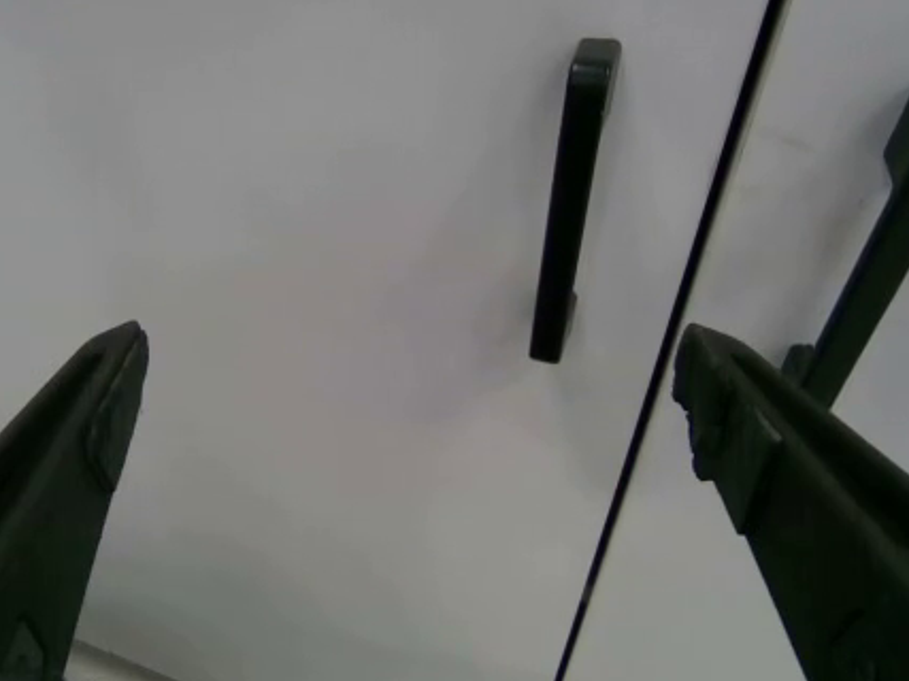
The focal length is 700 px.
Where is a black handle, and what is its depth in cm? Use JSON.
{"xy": [595, 62], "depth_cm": 17.8}
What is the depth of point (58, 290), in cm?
35.4
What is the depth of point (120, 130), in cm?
27.5
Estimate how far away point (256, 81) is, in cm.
23.9
